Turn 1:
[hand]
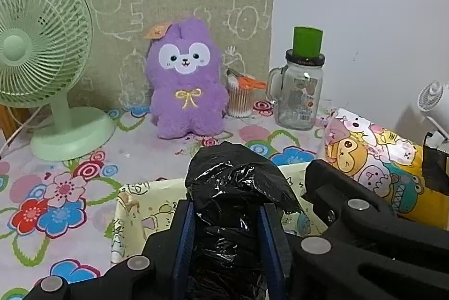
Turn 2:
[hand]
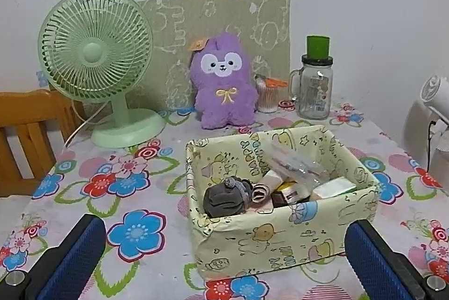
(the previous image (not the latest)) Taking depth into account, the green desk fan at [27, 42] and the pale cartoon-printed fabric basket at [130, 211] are 254 millimetres apart.
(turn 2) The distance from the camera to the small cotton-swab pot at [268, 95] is 667 millimetres.
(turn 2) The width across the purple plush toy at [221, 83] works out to 133 millimetres.
